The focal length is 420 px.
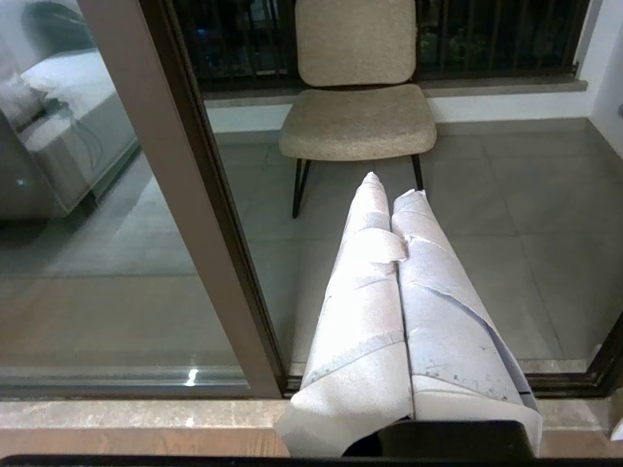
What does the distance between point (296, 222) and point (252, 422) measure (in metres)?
0.923

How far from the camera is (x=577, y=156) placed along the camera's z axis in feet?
6.278

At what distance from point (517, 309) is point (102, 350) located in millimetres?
1315

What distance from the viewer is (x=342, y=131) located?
1680 millimetres

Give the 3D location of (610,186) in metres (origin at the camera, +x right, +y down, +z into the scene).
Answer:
(1.343, -0.213, 1.740)

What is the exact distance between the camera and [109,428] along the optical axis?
1249 mm

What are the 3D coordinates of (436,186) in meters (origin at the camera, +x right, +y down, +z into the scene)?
(0.593, -0.219, 1.929)

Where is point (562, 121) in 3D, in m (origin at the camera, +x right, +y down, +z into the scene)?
(1.346, -0.600, 2.113)

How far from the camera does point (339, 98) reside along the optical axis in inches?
75.54

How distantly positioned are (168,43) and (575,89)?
6.911 feet

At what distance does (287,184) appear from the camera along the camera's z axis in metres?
2.109

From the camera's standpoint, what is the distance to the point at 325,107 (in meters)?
1.856

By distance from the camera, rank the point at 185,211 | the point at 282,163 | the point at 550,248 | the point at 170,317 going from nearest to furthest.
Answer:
the point at 185,211, the point at 170,317, the point at 550,248, the point at 282,163

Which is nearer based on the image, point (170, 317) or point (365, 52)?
point (170, 317)

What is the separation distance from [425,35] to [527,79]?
1.860 ft

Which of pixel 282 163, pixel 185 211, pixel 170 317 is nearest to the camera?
pixel 185 211

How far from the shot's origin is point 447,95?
7.010ft

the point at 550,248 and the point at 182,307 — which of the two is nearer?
the point at 182,307

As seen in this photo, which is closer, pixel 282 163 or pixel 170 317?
pixel 170 317

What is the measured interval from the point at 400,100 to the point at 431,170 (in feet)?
1.291

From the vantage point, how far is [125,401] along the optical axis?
1314 mm

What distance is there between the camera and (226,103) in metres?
2.339

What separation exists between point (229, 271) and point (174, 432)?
0.630 m
